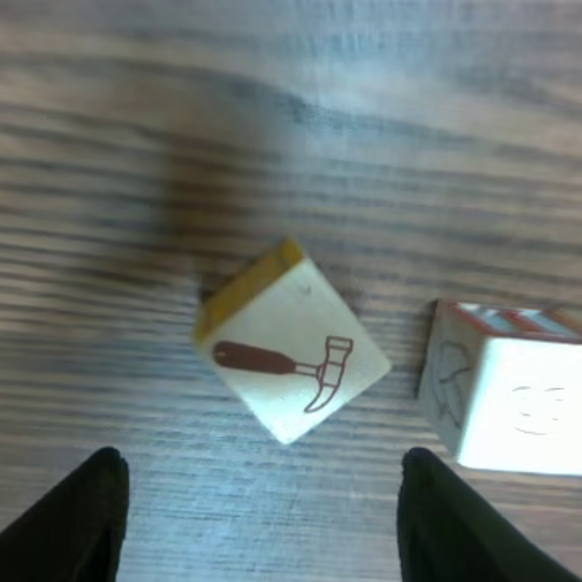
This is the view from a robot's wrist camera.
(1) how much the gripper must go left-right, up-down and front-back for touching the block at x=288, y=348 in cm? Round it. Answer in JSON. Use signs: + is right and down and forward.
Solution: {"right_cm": 1, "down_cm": -1, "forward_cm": 2}
